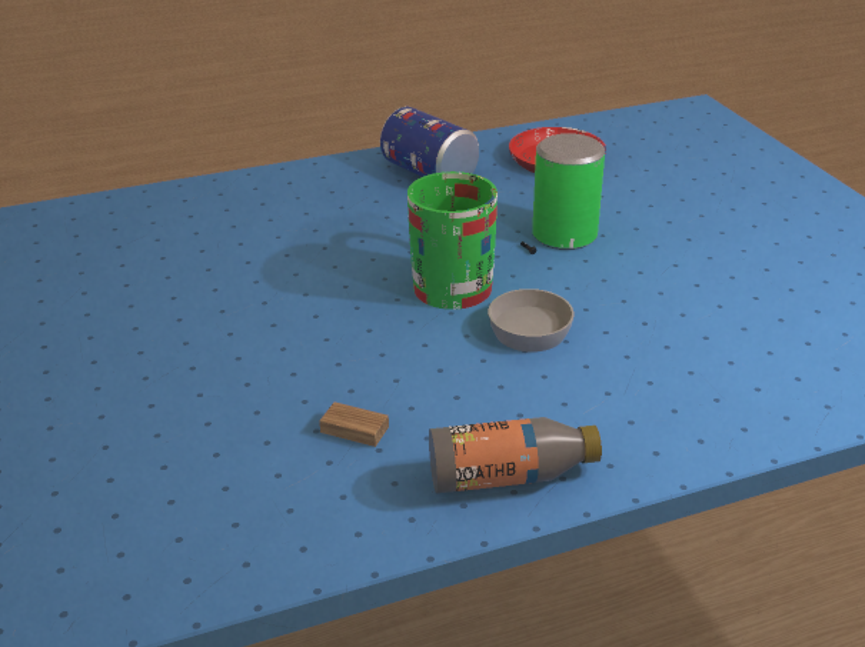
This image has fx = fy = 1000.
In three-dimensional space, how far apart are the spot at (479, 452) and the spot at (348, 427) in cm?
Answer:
13cm
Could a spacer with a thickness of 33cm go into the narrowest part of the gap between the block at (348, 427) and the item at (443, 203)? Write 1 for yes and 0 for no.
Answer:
0
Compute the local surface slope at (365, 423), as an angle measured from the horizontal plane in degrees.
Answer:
1°
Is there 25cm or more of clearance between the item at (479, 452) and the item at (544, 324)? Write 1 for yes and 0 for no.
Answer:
0
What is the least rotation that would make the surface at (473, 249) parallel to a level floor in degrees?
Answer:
88°
